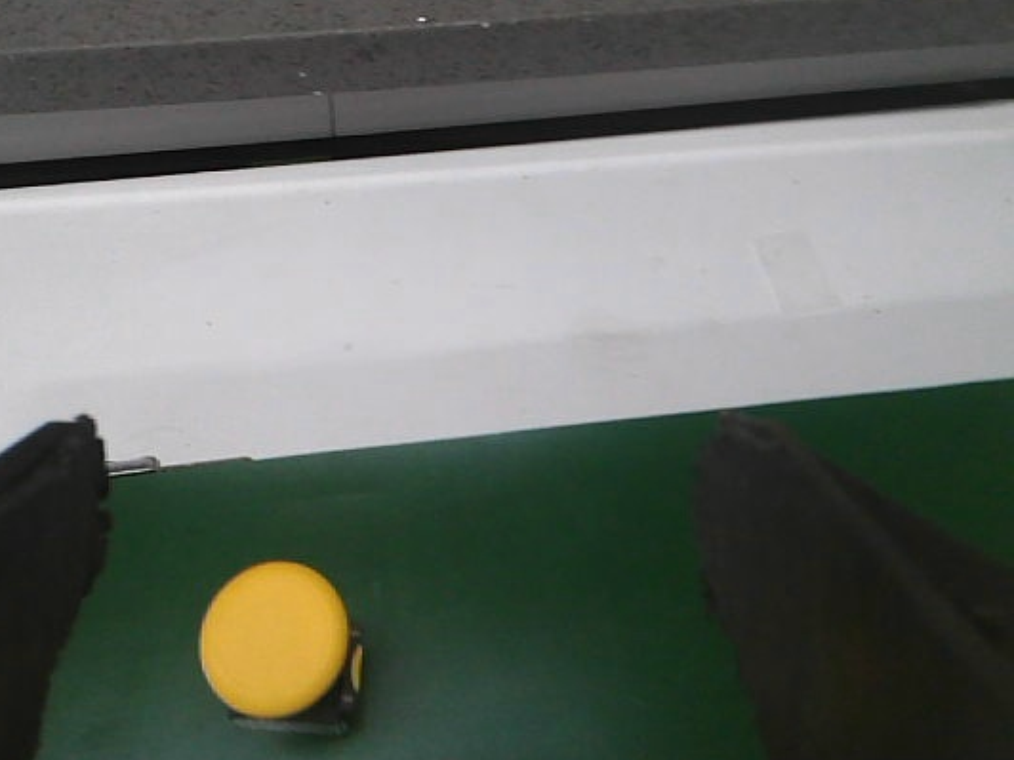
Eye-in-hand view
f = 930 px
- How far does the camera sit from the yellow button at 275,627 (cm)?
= 24.6
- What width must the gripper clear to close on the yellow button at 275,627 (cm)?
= 3.8
